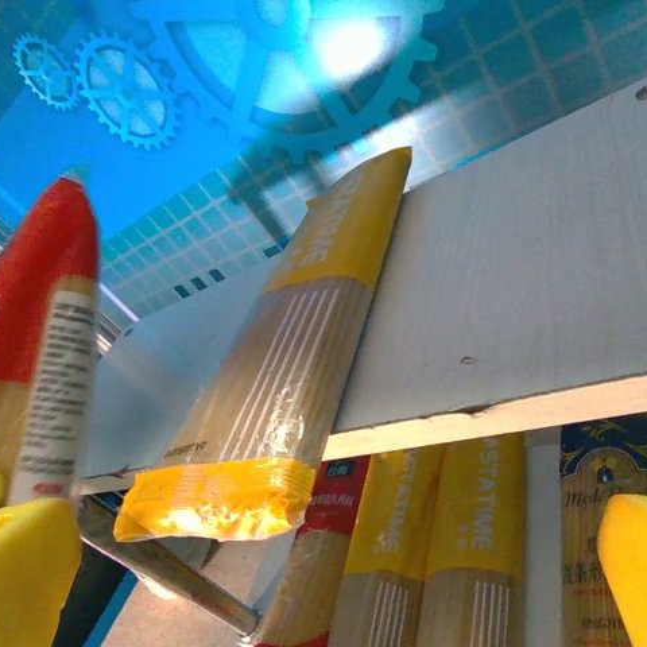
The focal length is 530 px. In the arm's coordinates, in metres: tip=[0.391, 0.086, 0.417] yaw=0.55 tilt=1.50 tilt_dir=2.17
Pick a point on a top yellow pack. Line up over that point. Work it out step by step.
Top yellow pack: at (236, 475)
Going straight down, the gripper lands: below the image
Error right in the image ≈ -0.064 m
Error up in the image ≈ 0.071 m
Image right, in the arm's axes = (cos(yaw), sin(yaw)) = (cos(0.55), sin(0.55)) = (0.853, 0.523)
Image up, in the arm's axes = (-sin(yaw), cos(yaw)) = (-0.523, 0.853)
Move = error right × image right + error up × image up = -0.064 × (0.853, 0.523) + 0.071 × (-0.523, 0.853) = (-0.092, 0.027) m
Goal = tip + move = (0.391, 0.086) + (-0.092, 0.027) = (0.299, 0.113) m
Distance to move = √((-0.092)² + 0.027²) = 0.096 m
Lined up before moving (within 0.02 m)? 0.096 ≥ 0.02, so no
